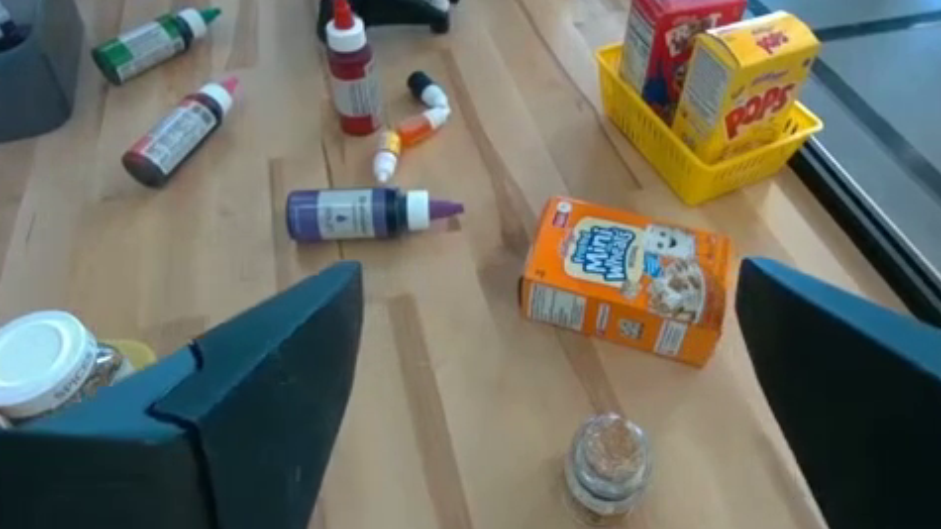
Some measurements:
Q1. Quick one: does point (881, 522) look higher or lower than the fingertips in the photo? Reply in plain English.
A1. Point (881, 522) is lower in the photo.

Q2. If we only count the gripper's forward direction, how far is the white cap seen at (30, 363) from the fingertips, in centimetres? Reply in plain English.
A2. In the gripper's forward direction, the gap from the tips to the white cap seen at (30, 363) measures 13.0 centimetres.

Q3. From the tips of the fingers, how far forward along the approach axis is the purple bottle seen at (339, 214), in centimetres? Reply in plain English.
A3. For the fingertips to be even with the purple bottle seen at (339, 214), the arm must advance 30.3 centimetres.

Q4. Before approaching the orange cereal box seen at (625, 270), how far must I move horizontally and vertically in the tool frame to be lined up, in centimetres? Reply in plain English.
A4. Aligning the claw with the orange cereal box seen at (625, 270) in gripper coordinates takes 6.2 centimetres to the right and 13.3 centimetres down.

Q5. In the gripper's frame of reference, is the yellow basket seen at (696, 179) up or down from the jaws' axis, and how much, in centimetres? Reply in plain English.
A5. The TCP, moving up or down in the gripper's own frame to center on the yellow basket seen at (696, 179), needs to go 10.5 centimetres down.

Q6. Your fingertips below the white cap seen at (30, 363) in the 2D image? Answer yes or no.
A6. No.

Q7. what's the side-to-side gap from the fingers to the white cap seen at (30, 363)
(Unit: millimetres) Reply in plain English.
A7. The arm's lateral step to align the jaws with the white cap seen at (30, 363) is 213 millimetres to the left.

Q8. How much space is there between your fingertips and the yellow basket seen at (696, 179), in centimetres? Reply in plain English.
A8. The Euclidean distance from the gripper fingertips to the yellow basket seen at (696, 179) is 37.7 centimetres.

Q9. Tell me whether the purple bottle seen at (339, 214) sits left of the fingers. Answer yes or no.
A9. Yes

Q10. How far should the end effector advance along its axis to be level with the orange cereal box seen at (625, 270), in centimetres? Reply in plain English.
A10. Moving straight along its axis, the tool tip reaches the level of the orange cereal box seen at (625, 270) after 25.4 centimetres.

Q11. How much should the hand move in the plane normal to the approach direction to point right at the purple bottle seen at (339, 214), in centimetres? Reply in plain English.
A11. Aligning the claw with the purple bottle seen at (339, 214) in the gripper frame takes 12.2 centimetres to the left and 11.8 centimetres down.

